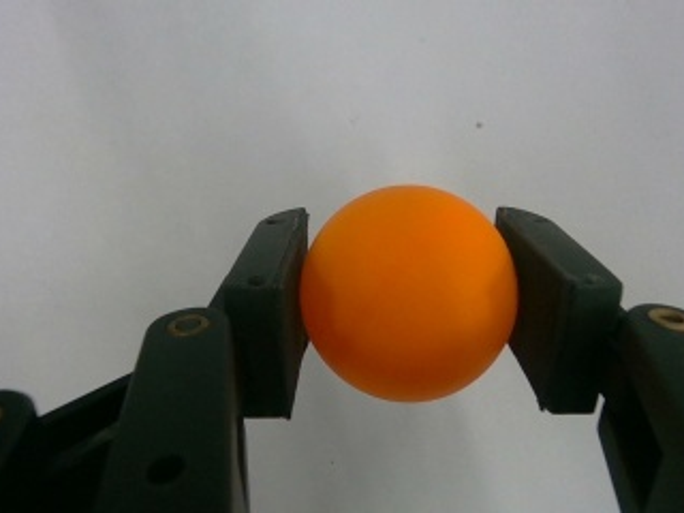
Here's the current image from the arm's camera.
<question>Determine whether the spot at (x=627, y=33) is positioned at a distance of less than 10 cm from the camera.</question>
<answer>no</answer>
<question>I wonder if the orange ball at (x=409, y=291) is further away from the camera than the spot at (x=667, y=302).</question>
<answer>no</answer>
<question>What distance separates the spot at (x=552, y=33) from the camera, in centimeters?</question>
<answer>18</answer>
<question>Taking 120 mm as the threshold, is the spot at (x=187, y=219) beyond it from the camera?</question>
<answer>yes</answer>
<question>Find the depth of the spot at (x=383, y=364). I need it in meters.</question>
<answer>0.09</answer>
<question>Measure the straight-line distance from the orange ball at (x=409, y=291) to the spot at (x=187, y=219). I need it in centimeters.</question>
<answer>14</answer>
